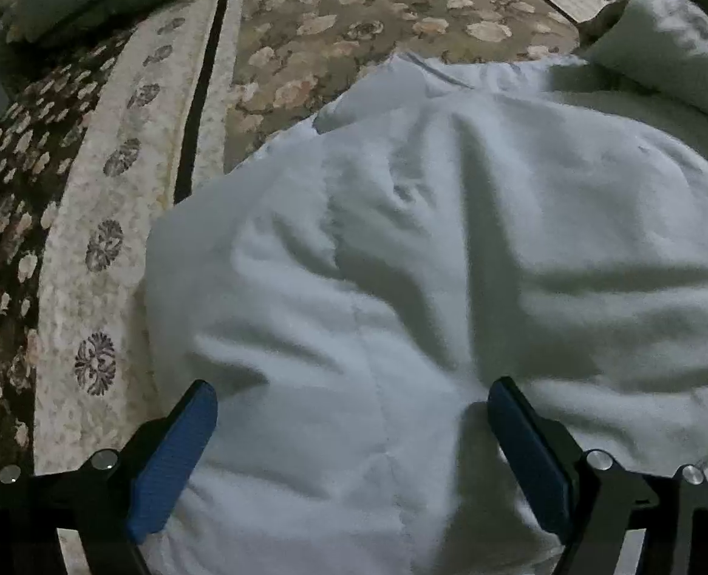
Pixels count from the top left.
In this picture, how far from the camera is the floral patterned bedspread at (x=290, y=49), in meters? ~0.322 m
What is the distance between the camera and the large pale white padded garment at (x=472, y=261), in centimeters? ~12.4 cm
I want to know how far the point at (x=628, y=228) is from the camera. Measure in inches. ~4.1 in
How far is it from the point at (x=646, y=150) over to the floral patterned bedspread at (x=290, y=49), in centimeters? ~33.6 cm
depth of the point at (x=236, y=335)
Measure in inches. ~4.8 in
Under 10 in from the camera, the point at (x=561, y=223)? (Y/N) Y
